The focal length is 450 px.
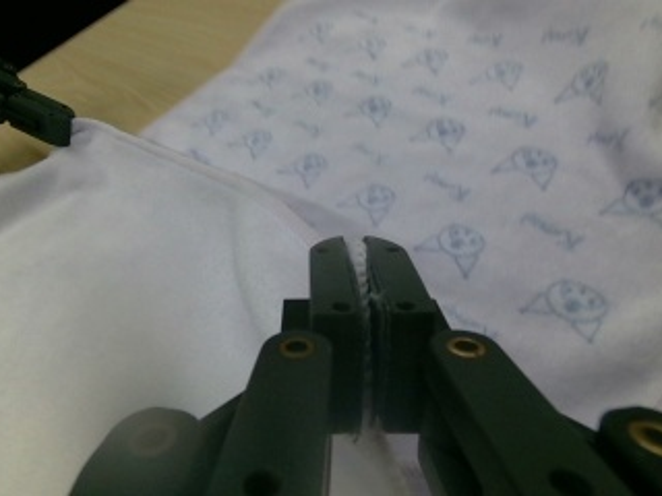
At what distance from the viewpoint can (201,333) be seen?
206 millimetres

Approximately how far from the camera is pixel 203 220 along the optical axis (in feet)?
0.825

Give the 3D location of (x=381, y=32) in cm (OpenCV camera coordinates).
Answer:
(3.7, -16.1, 33.5)

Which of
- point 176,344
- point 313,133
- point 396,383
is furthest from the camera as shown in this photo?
point 313,133

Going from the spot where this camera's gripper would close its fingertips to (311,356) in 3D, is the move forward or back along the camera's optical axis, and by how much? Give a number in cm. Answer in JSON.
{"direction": "back", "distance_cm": 4.4}

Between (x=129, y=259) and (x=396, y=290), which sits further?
(x=129, y=259)

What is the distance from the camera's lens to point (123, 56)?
18.46 inches

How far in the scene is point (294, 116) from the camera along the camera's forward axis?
0.995 ft

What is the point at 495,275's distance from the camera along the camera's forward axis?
19.3 cm

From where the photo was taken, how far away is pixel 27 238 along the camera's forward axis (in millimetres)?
283

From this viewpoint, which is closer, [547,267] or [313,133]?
[547,267]

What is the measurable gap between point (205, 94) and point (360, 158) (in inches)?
6.61

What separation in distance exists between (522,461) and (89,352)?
0.223m

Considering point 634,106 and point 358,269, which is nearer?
point 358,269

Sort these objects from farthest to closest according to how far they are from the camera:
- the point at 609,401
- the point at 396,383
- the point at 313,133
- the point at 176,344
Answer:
the point at 313,133
the point at 176,344
the point at 609,401
the point at 396,383

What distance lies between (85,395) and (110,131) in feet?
0.644

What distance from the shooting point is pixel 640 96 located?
215 millimetres

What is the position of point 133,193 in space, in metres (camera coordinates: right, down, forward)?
(-0.127, -0.035, 0.284)

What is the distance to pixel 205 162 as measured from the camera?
30.1cm

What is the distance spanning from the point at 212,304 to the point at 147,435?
16.2 centimetres

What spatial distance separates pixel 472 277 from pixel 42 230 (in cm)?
26.5

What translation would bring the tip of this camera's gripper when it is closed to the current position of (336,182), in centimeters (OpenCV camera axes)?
(-0.2, -4.3, 14.1)

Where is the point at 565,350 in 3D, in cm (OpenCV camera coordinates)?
(8.5, 3.7, 16.5)

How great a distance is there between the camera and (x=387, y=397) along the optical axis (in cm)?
8.0

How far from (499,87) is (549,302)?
14.2cm

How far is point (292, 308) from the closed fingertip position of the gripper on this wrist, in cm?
2.5

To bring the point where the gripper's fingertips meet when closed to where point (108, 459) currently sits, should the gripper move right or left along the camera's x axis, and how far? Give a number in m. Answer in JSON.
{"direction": "left", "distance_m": 0.031}
